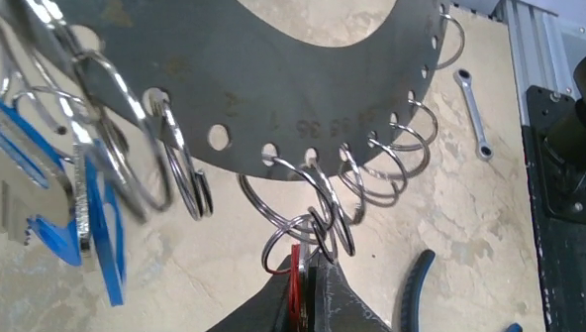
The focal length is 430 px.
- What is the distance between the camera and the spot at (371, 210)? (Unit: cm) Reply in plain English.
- I'd say 41 centimetres.
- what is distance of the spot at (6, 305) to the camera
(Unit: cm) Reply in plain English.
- About 31 centimetres from the camera.
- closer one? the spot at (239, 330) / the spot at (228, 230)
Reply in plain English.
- The spot at (239, 330) is closest.
